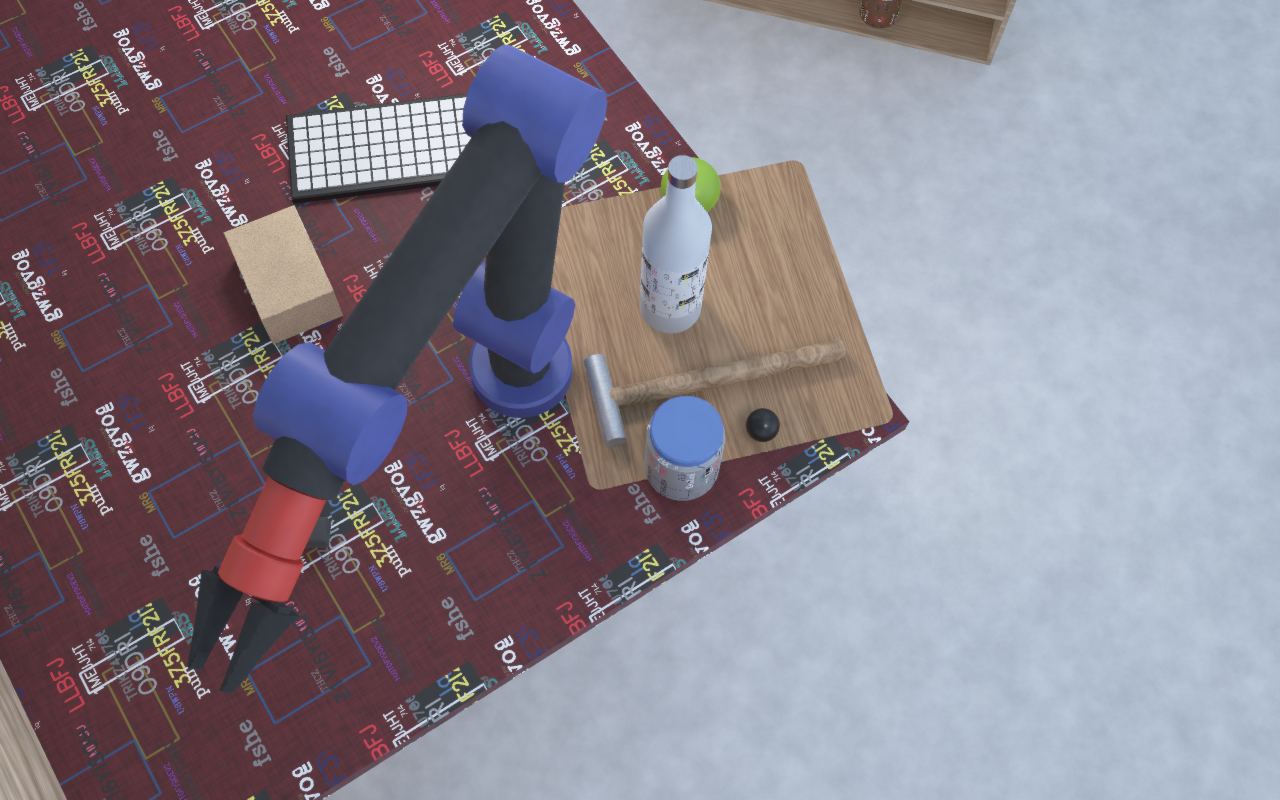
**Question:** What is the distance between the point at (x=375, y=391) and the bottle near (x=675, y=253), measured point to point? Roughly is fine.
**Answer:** Around 0.4m, point to point.

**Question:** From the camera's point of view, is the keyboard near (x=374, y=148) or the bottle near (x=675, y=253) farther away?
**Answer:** The farther one is the keyboard.

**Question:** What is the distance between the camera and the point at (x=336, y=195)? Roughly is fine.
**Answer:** The depth is 1.7m.

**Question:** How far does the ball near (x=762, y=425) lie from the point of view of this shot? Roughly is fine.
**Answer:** Roughly 1.6m from the viewpoint.

